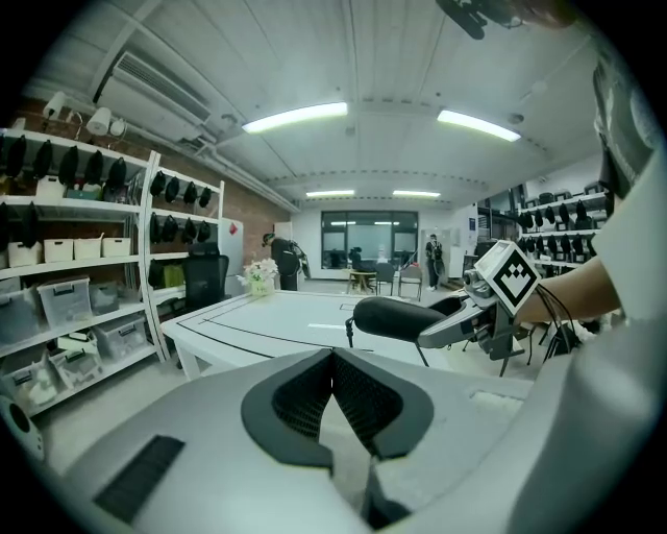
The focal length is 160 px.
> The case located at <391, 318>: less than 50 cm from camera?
Yep
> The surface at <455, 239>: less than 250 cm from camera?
Nope
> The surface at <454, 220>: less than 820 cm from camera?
Yep
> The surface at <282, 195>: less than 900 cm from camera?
Yep
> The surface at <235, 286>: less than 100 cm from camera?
Nope
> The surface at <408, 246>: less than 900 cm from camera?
Yep
